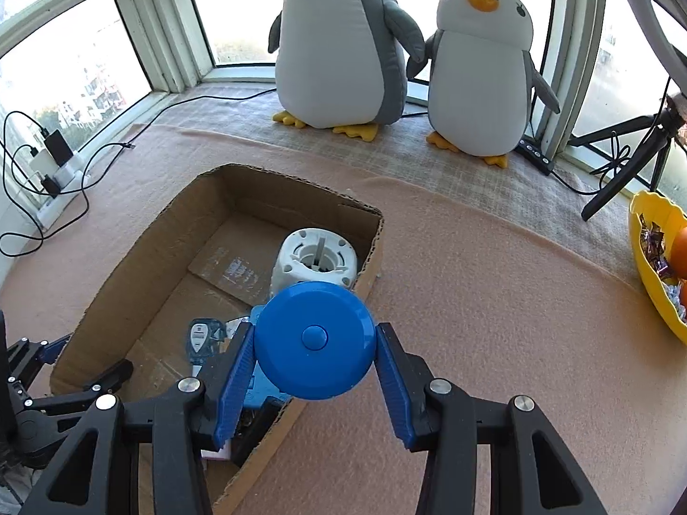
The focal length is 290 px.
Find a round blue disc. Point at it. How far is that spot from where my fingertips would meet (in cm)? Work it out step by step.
Where the fingertips would meet: pixel (316, 334), depth: about 12.9 cm
Round blue disc: pixel (313, 334), depth: about 10.9 cm
Ahead = object depth - fingertip depth = 10.9 - 12.9 = -2.0 cm
Right of the fingertips: about -0.1 cm
Down from the fingertips: about -0.6 cm
Total distance = sqrt(ahead^2 + right^2 + down^2) = sqrt((-2.0)^2 + (-0.1)^2 + (-0.6)^2) = 2.1 cm
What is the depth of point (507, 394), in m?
0.161
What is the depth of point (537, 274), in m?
0.207
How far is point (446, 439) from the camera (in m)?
0.055
